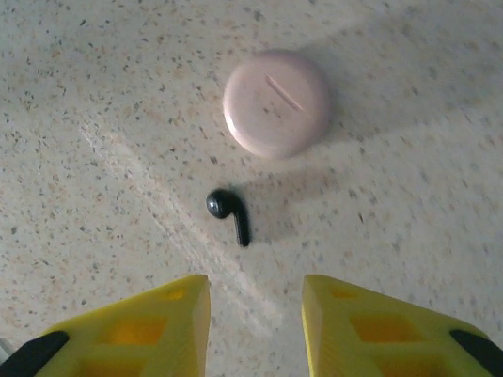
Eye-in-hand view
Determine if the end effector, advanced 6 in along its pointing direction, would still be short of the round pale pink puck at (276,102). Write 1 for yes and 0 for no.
0
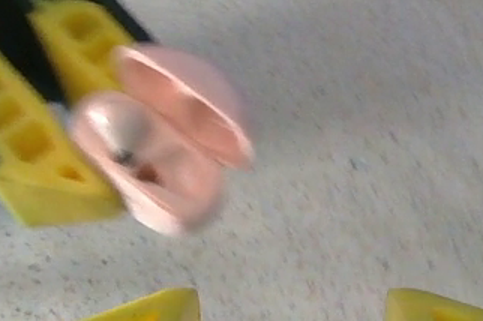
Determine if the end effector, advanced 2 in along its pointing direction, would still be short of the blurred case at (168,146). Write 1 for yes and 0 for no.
1
